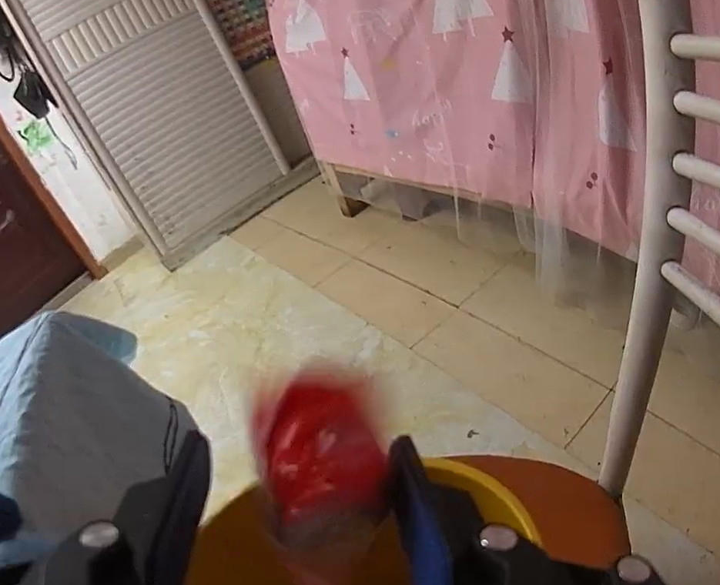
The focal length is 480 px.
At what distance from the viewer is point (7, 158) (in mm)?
1999

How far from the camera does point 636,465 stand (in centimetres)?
78.8

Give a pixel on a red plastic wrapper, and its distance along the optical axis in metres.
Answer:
(319, 466), 0.093 metres

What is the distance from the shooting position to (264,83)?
211.7cm

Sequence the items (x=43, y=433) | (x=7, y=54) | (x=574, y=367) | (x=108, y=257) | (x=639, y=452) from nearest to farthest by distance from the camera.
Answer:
(x=43, y=433), (x=639, y=452), (x=574, y=367), (x=7, y=54), (x=108, y=257)

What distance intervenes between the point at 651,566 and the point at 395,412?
105.9cm

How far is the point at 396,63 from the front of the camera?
1226 millimetres

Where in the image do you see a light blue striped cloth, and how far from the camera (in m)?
(21,418), 0.222 m

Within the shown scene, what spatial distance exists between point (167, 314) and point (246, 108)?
103.1cm

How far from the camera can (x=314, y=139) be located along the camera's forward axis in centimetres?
169.8

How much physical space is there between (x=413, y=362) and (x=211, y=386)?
0.625 metres

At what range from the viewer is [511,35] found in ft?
2.952

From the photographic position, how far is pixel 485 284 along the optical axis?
1337 mm

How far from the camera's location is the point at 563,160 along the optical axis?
0.953 meters

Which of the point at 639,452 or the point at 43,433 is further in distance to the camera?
the point at 639,452

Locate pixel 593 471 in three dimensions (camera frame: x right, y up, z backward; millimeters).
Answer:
(477, -339, -817)

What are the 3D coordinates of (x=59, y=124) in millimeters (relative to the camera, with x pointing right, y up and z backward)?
(-1544, 941, -2036)

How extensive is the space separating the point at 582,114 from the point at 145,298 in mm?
1879

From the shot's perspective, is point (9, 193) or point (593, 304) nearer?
point (593, 304)
